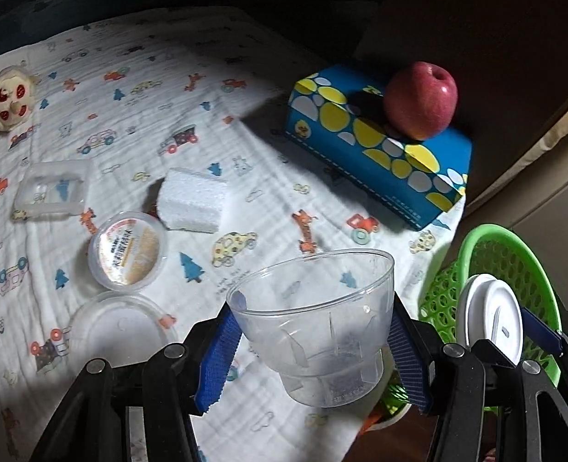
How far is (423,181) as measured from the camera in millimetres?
271

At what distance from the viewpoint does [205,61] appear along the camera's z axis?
41.0 cm

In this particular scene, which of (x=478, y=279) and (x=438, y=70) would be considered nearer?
(x=478, y=279)

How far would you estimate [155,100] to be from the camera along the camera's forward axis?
1.094 ft

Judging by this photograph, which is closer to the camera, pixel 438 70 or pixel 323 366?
pixel 323 366

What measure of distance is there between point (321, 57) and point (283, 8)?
18.3 cm

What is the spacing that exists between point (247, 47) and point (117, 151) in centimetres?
35.2

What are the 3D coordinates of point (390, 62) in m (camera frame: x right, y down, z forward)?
(0.157, -0.259, 0.355)

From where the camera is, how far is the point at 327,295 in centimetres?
13.9

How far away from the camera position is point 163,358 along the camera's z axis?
0.240 ft

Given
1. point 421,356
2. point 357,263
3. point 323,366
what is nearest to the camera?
point 421,356

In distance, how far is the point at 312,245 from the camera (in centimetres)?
28.3

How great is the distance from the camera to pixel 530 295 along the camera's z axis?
1.049 ft

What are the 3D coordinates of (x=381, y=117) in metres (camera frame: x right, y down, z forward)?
(0.108, -0.129, 0.289)

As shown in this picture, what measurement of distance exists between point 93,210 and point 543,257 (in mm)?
916

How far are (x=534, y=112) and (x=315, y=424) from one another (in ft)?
1.48

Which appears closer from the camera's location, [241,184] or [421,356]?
[421,356]

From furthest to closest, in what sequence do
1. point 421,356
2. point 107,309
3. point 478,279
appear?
1. point 107,309
2. point 478,279
3. point 421,356

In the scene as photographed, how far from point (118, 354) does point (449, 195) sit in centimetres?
34.7

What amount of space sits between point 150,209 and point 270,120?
202mm

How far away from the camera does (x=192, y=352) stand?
7.9cm

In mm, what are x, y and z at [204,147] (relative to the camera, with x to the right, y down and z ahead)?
(-94, -97, 313)

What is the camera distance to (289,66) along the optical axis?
18.28 inches
